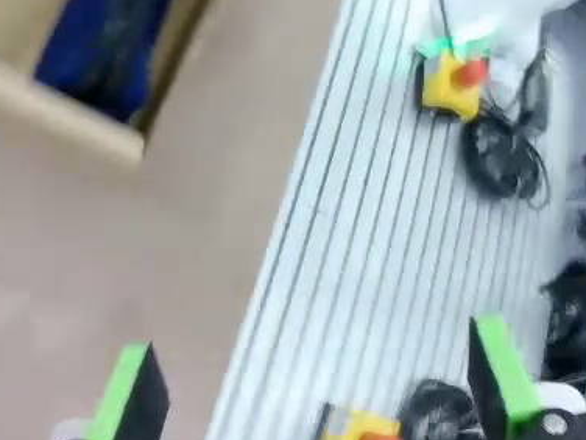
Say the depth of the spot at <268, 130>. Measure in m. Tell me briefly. The camera sees the spot at <268, 130> at a depth of 0.49 m.
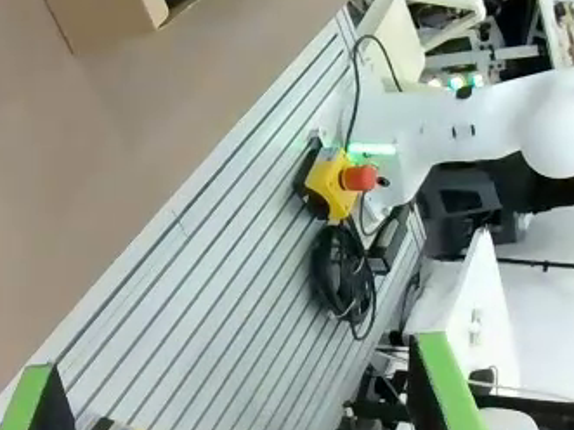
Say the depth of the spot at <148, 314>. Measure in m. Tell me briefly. The camera sees the spot at <148, 314> at a depth of 0.66 m.
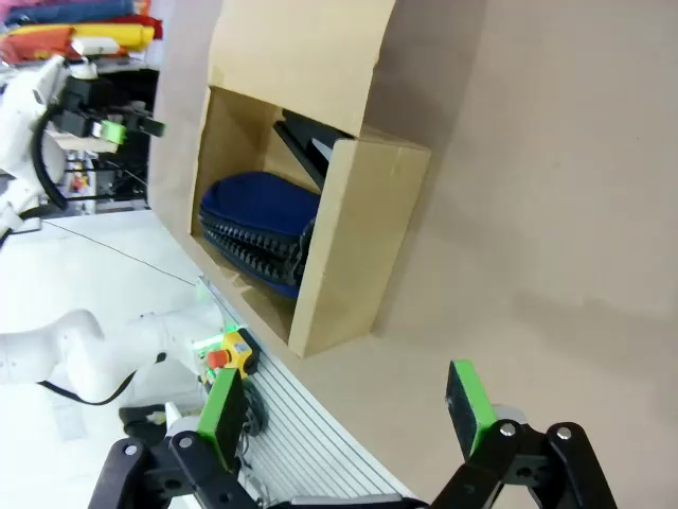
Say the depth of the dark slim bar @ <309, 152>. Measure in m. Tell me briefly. The camera sees the dark slim bar @ <309, 152> at a depth of 0.36 m.
